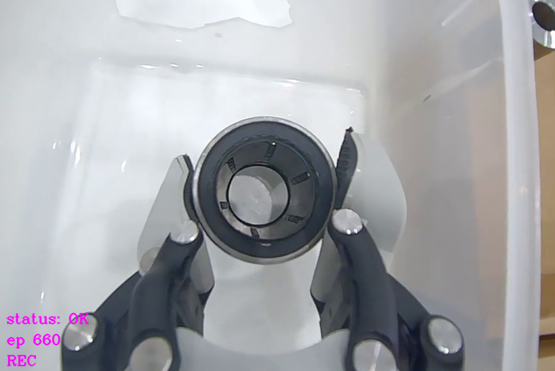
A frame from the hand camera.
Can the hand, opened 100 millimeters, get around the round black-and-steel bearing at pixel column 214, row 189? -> Yes.
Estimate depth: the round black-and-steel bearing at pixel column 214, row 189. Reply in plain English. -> About 105 millimeters from the camera.
